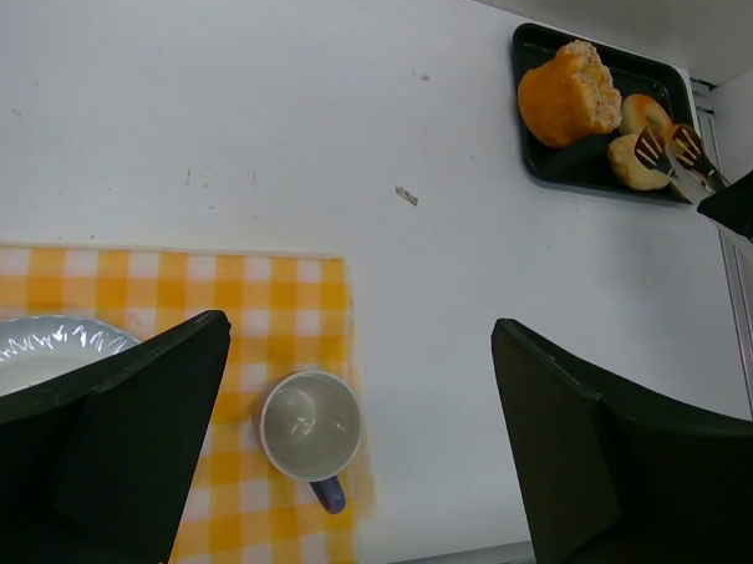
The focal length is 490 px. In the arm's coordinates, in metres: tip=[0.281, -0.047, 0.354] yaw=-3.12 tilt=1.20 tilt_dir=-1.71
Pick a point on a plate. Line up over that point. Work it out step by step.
Plate: at (26, 351)
Where the gripper would land: (232, 380)
Error right in the image ≈ -0.159 m
Error up in the image ≈ 0.015 m
Image right, in the arm's axes = (cos(yaw), sin(yaw)) = (cos(-3.12), sin(-3.12)) = (-1.000, -0.022)
Image up, in the arm's axes = (-sin(yaw), cos(yaw)) = (0.022, -1.000)
Move = error right · image right + error up · image up = -0.159 · (-1.000, -0.022) + 0.015 · (0.022, -1.000) = (0.159, -0.012) m
Goal = tip + move = (0.281, -0.047) + (0.159, -0.012) = (0.440, -0.059) m
Distance to move = √(0.159² + (-0.012)²) = 0.159 m
Lined up already (within 0.02 m)? 0.159 ≥ 0.02, so no
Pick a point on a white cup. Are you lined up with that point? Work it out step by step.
White cup: at (309, 430)
Where the gripper would land: (232, 380)
Error right in the image ≈ 0.065 m
Error up in the image ≈ -0.042 m
Image right, in the arm's axes = (cos(yaw), sin(yaw)) = (cos(-3.12), sin(-3.12)) = (-1.000, -0.022)
Image up, in the arm's axes = (-sin(yaw), cos(yaw)) = (0.022, -1.000)
Move = error right · image right + error up · image up = 0.065 · (-1.000, -0.022) + (-0.042) · (0.022, -1.000) = (-0.066, 0.041) m
Goal = tip + move = (0.281, -0.047) + (-0.066, 0.041) = (0.215, -0.006) m
Distance to move = √((-0.066)² + 0.041²) = 0.078 m
Lined up (within 0.02 m)? 0.078 ≥ 0.02, so no
